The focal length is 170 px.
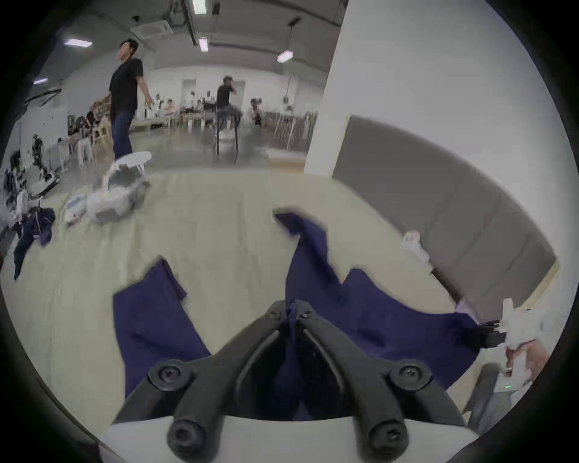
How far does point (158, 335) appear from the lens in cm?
17.2

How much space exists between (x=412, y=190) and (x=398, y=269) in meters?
0.319

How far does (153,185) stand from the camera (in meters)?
0.503

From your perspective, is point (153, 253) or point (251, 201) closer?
point (153, 253)

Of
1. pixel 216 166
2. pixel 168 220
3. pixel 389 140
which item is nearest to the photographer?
pixel 168 220

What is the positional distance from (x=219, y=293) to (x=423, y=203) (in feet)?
2.263

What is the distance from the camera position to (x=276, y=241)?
16.56 inches

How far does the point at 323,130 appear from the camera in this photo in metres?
1.095

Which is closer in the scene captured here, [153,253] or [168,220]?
[153,253]

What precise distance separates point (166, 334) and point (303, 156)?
357.2cm

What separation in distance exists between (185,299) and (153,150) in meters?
3.767

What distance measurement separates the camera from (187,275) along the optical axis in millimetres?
287

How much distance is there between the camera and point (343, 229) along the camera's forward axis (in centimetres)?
53.2

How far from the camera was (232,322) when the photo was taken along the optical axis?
0.806 feet

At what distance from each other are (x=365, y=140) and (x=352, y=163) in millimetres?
142

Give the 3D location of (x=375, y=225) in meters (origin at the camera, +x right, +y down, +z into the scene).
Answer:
(0.332, -0.028, 0.613)

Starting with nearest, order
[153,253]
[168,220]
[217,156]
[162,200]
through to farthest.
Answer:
[153,253] < [168,220] < [162,200] < [217,156]

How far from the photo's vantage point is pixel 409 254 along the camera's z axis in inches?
20.16

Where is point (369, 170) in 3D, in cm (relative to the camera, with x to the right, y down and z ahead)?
(37.1, -28.8, 71.4)

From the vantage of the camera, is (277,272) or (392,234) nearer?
(277,272)

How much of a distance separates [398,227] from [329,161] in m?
0.667

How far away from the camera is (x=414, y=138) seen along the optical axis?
19.01 inches

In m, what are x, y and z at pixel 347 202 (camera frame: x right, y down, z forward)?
(0.251, -0.129, 0.710)
